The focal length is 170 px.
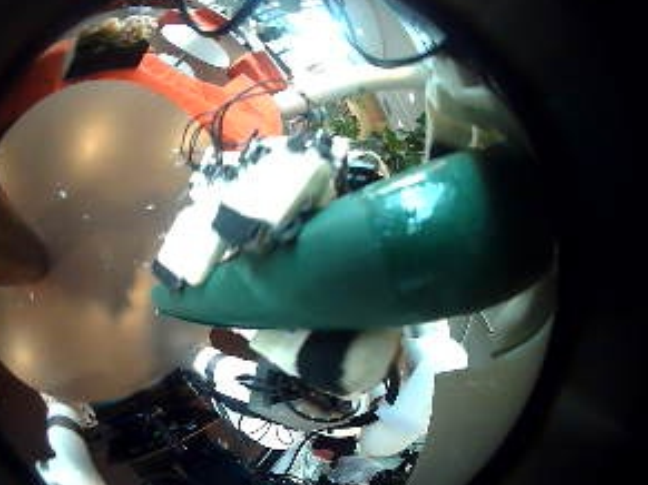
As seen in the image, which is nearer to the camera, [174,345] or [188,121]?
[174,345]

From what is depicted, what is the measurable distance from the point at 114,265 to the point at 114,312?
105mm

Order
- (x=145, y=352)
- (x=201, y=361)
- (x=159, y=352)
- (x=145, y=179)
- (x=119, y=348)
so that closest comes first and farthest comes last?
(x=119, y=348) → (x=145, y=352) → (x=159, y=352) → (x=145, y=179) → (x=201, y=361)

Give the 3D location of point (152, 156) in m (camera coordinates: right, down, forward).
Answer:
(-0.419, -0.260, 0.261)

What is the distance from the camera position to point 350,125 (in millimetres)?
1914

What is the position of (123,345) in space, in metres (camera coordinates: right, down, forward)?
(-0.397, 0.216, 0.128)

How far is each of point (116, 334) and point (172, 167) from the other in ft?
1.539

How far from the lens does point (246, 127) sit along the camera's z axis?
1287mm

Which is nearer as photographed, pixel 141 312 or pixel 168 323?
pixel 141 312

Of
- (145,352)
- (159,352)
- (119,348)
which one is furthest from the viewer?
(159,352)

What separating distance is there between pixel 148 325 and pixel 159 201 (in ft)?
1.063

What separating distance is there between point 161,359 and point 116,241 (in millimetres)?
315

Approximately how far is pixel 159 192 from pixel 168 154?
0.437ft

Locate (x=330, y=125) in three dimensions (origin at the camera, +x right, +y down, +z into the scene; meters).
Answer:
(0.188, -1.497, 1.996)

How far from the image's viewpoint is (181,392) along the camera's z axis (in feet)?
0.792

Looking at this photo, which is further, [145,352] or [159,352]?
[159,352]

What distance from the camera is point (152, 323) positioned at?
21.3cm

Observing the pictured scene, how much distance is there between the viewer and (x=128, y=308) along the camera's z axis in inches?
6.52

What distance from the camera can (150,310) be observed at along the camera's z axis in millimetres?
216

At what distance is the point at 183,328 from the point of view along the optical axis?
29.1 centimetres

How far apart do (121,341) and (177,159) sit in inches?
20.55

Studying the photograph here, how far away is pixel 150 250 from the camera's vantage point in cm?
24.5

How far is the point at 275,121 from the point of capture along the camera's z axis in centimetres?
195.6
